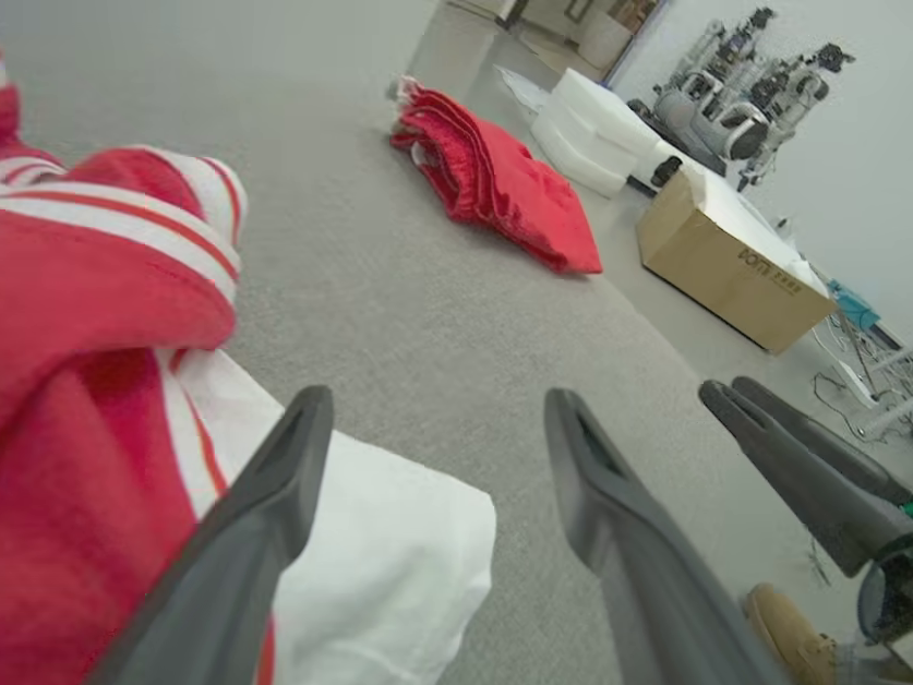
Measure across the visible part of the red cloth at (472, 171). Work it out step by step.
Physical size ≈ 18.8 cm
Opposite edges: (397, 126), (595, 244)
Size in pixels = √((595 − 397)² + (244 − 126)²) = 230 px
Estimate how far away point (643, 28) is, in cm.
323.0
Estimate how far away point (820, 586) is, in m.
0.934
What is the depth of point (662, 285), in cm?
167.0
